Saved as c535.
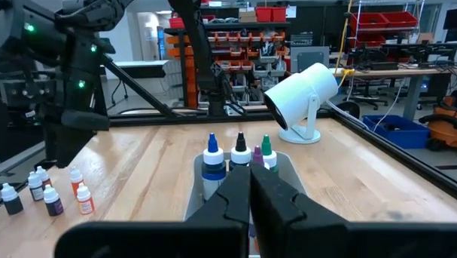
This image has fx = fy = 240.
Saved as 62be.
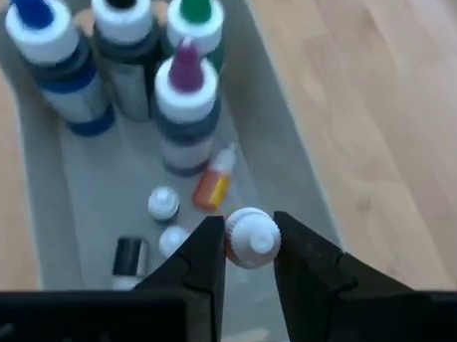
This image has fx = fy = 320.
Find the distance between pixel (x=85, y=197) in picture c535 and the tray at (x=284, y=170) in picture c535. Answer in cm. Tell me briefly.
That's roughly 29.6cm.

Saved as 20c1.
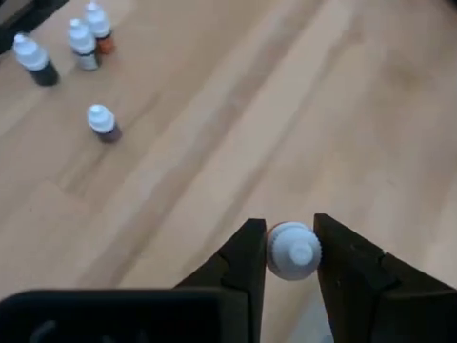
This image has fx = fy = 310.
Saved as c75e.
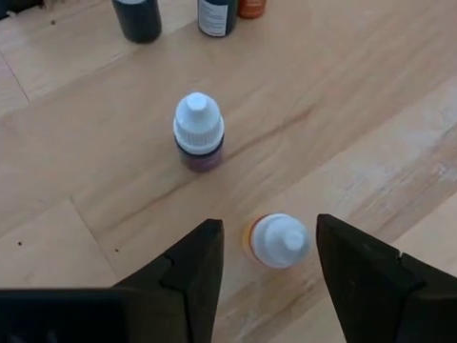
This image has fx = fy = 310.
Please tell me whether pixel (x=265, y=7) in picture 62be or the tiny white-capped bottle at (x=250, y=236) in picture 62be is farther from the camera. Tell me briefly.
Pixel (x=265, y=7) in picture 62be, it's more distant.

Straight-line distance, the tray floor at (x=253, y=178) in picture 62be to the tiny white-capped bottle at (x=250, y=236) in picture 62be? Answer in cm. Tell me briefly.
I'd say 15.0cm.

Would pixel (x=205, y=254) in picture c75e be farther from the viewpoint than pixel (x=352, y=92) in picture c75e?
No.

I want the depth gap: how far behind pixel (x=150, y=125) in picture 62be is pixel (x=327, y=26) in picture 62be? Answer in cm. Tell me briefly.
Estimated 5.7cm.

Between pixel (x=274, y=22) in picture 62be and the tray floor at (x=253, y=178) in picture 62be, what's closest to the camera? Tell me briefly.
The tray floor at (x=253, y=178) in picture 62be is closer.

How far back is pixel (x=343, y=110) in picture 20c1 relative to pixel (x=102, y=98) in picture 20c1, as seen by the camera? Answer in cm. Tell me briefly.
Around 4.4cm deeper.

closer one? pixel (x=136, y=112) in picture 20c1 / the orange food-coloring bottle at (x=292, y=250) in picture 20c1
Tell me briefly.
That's the orange food-coloring bottle at (x=292, y=250) in picture 20c1.

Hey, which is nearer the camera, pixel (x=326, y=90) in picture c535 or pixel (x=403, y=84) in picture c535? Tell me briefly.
Pixel (x=326, y=90) in picture c535, by the look of it.

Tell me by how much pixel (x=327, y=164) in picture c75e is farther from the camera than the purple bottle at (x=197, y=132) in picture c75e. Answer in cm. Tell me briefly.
Roughly 4.0cm.

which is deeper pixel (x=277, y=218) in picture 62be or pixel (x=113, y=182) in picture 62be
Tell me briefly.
Pixel (x=113, y=182) in picture 62be, I'd say.

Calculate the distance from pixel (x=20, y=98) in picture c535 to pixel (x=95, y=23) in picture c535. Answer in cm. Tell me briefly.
~15.0cm

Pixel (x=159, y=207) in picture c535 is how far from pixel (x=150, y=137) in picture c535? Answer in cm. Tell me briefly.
approx 31.2cm

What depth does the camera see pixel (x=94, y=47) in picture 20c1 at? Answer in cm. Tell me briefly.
It's 25.6cm away.

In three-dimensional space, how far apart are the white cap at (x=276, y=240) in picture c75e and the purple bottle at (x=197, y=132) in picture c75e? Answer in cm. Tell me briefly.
It's about 4.2cm.

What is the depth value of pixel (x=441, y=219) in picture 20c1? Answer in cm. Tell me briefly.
It's about 30.9cm away.

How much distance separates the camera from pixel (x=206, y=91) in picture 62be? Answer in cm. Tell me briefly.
That's 15.3cm.

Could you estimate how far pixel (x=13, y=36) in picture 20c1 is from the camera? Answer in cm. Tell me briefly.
It's 27.0cm away.

